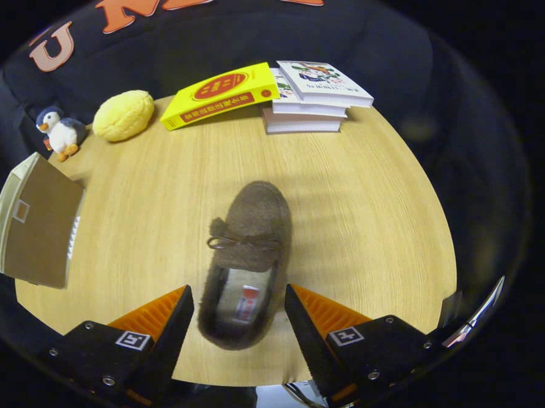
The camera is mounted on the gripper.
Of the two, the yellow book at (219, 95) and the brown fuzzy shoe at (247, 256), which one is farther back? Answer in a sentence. That would be the yellow book.
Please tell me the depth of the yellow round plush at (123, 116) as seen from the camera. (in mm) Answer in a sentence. I'd say 315 mm.
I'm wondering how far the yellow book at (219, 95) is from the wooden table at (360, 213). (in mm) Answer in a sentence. It's about 352 mm.
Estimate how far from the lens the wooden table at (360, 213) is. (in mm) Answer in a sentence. It's 292 mm away.
